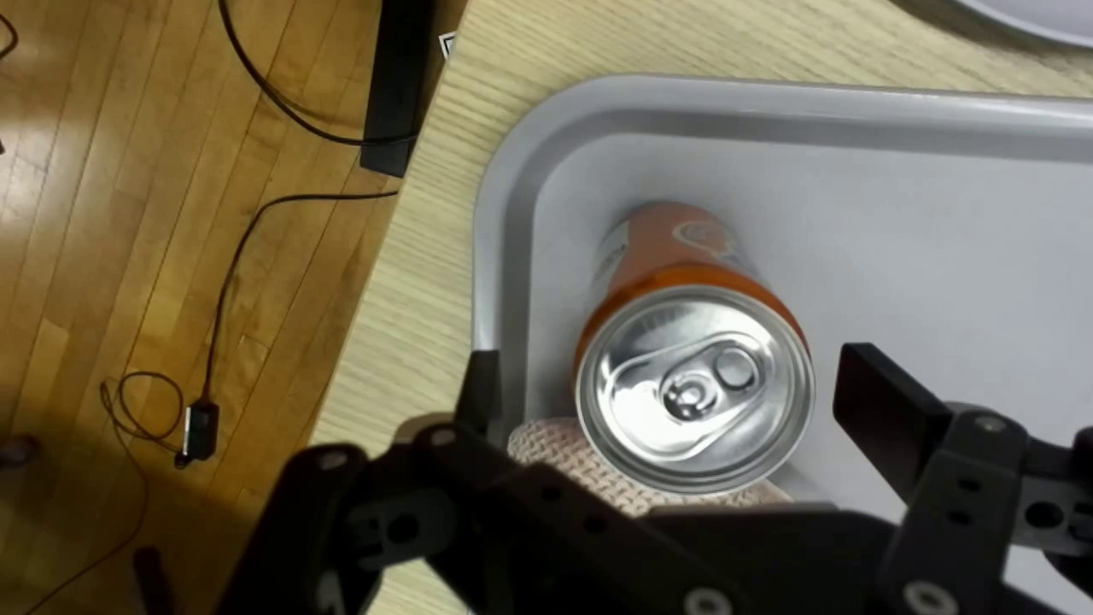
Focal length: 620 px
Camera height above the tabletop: 240 mm
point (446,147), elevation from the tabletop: 0 mm
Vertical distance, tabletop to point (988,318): 0 mm
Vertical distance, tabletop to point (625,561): 177 mm
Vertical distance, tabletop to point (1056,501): 139 mm
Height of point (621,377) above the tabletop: 105 mm
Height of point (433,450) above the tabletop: 148 mm
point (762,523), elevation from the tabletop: 159 mm
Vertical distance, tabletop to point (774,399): 105 mm
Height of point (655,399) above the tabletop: 106 mm
